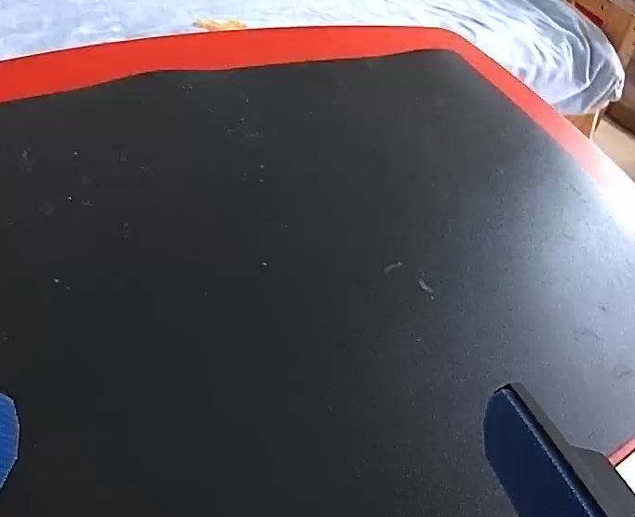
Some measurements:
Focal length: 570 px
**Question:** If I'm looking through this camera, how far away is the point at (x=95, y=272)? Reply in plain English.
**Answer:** That's 12.8 in.

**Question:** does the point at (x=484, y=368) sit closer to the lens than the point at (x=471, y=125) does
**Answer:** yes

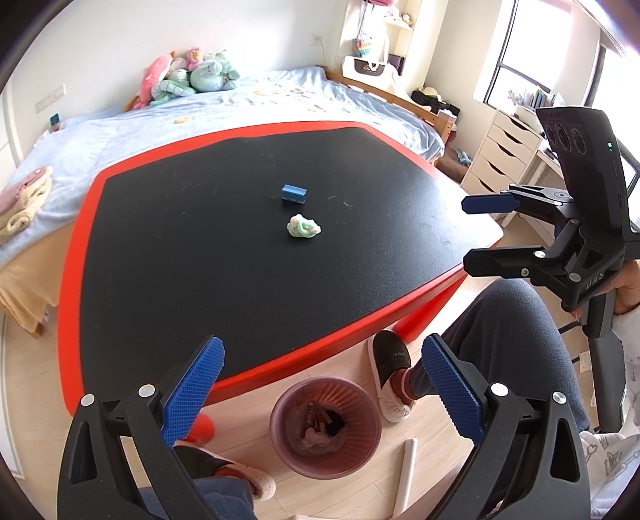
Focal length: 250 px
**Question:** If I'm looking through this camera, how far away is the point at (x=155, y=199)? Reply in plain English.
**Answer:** That's 11.8 in.

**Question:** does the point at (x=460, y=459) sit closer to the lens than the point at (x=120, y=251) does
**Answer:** no

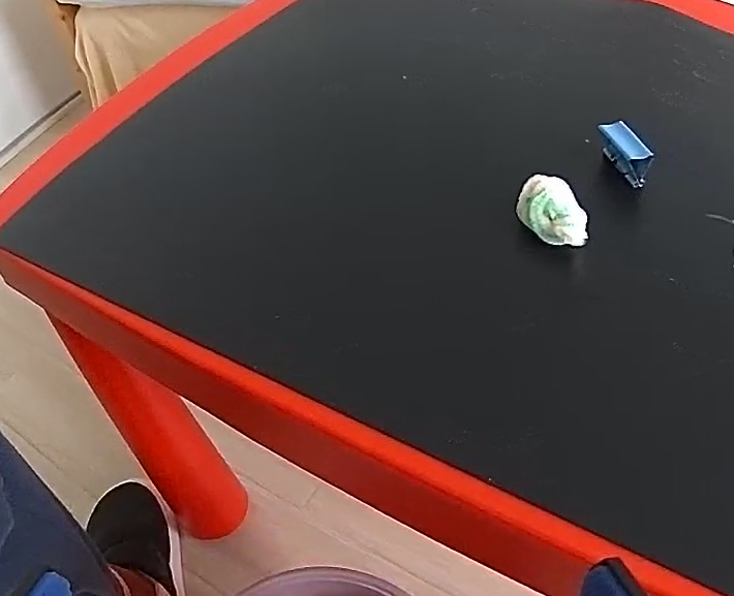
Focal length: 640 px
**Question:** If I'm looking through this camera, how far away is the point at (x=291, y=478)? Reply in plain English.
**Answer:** That's 28.6 in.

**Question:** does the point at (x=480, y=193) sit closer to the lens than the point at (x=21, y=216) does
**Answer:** yes

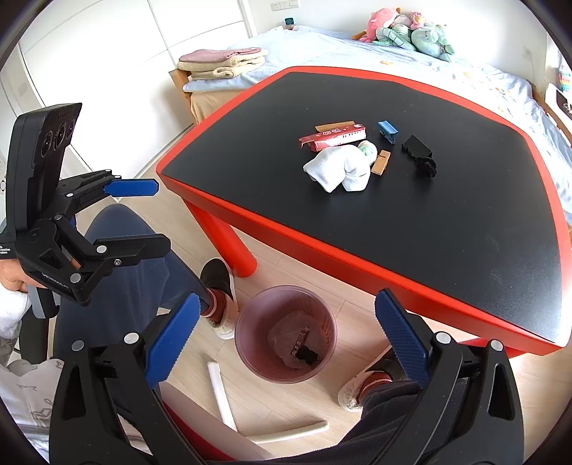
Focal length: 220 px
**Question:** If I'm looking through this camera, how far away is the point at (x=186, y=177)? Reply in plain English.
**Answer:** That's 11.8 in.

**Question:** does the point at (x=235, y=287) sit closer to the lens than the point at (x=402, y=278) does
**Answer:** no

